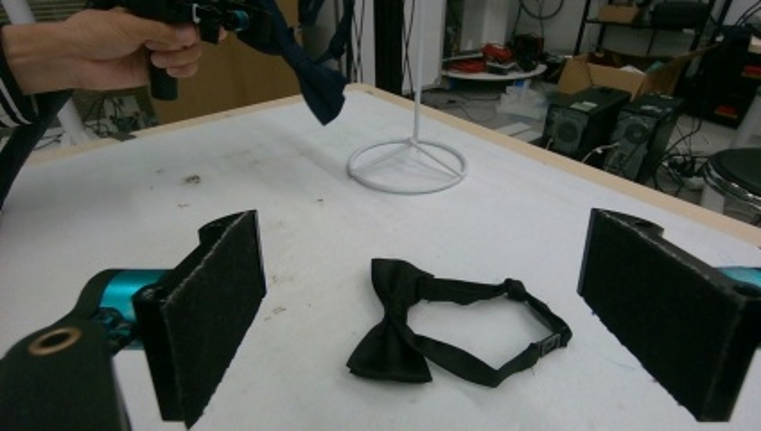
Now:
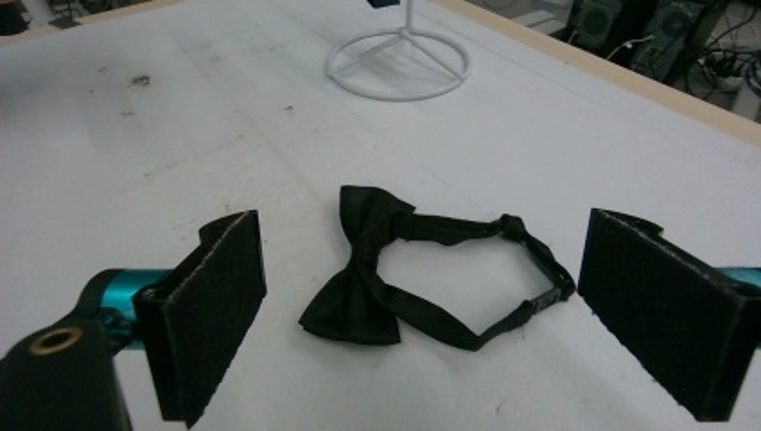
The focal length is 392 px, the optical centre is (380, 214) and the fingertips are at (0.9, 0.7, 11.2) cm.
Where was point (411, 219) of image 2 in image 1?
[433, 282]
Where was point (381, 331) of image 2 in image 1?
[415, 370]
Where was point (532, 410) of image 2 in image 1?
out of view
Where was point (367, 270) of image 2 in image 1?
[399, 322]
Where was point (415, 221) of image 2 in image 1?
[436, 283]
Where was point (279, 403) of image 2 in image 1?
out of view
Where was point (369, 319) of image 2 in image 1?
[404, 361]
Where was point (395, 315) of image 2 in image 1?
[425, 357]
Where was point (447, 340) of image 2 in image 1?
[471, 377]
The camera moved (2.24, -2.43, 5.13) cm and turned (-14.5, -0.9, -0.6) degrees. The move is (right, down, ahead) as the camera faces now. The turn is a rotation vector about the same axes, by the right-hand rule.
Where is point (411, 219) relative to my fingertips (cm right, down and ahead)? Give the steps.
Match in image 1: (433, 282)
Lens distortion: small
Corrected for the turn = (433, 282) rotated by (14.5, 0.9, 0.6) degrees = (438, 183)
Shift in y = 183 − 219 = -36 px
Pixels from centre = 183 − 214 = -31 px
Depth = (focal length × move down − pixels from centre × move ahead) ÷ shift = (392 × (-2.43) − (-31) × 5.13) ÷ (-36) = (-952.56 − (-159.03)) ÷ (-36) = -793.53 ÷ (-36) = 22.0 cm
Right of the camera = (x − centre x) × depth ÷ focal length = (411 − 380) × 22.0 ÷ 392 = 1.7 cm
Down from the camera = (y − centre y) × depth ÷ focal length = (219 − 214) × 22.0 ÷ 392 = 0.3 cm
From the fingertips = (right, down, depth) − fingertips = (1.7, 0.3, 22.0) − (0.9, 0.7, 11.2) = (0.8, -0.4, 10.8) cm
Is that point where the fingertips would close? no
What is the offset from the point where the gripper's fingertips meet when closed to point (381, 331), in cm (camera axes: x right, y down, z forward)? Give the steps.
Match in image 1: (415, 370)
Lens distortion: small
Corrected for the turn = (415, 370) rotated by (14.5, 0.9, 0.6) degrees = (418, 264)
Shift in y = 264 − 331 = -67 px
Pixels from centre = 264 − 214 = 50 px
Depth = (focal length × move down − pixels from centre × move ahead) ÷ shift = (392 × (-2.43) − 50 × 5.13) ÷ (-67) = (-952.56 − 256.5) ÷ (-67) = -1209.06 ÷ (-67) = 18.0 cm
Right of the camera = (x − centre x) × depth ÷ focal length = (381 − 380) × 18.0 ÷ 392 = 0.0 cm
Down from the camera = (y − centre y) × depth ÷ focal length = (331 − 214) × 18.0 ÷ 392 = 5.4 cm
From the fingertips = (right, down, depth) − fingertips = (0.0, 5.4, 18.0) − (0.9, 0.7, 11.2) = (-0.9, 4.7, 6.8) cm
Is that point where the fingertips would close? no
